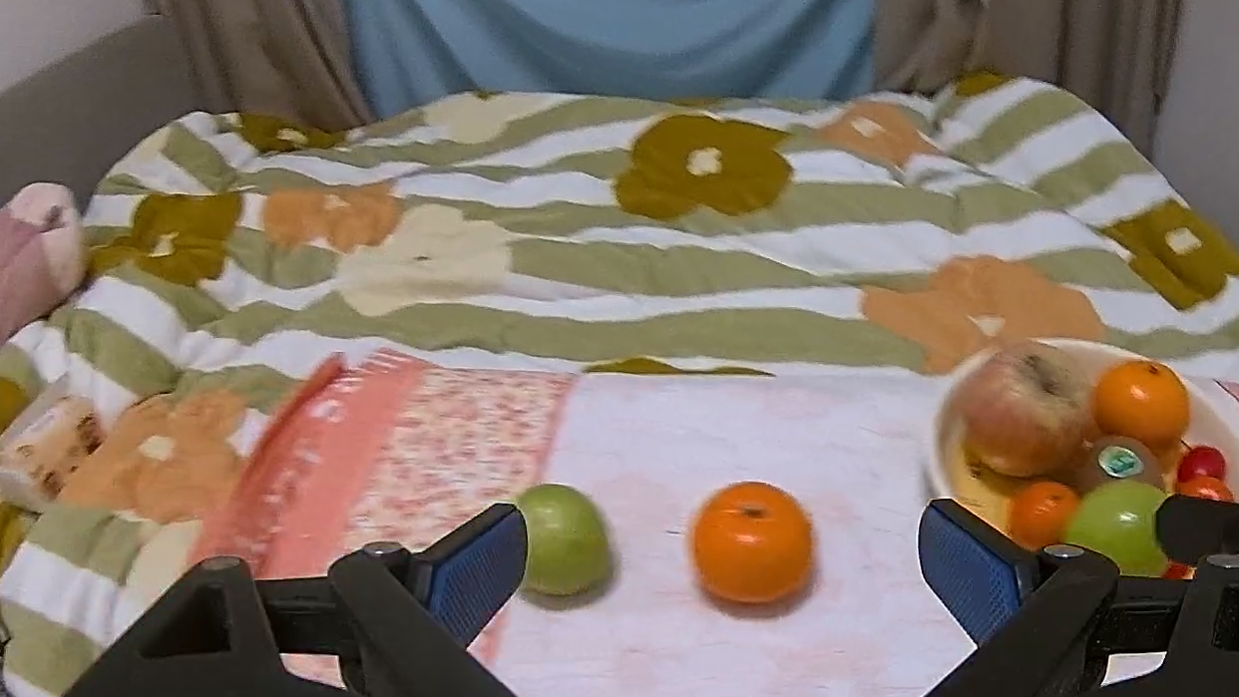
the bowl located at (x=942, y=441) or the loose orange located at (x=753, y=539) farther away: the bowl
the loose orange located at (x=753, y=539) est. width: 58 millimetres
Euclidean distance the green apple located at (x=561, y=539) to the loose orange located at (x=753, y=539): 86 millimetres
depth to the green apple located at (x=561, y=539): 321 millimetres
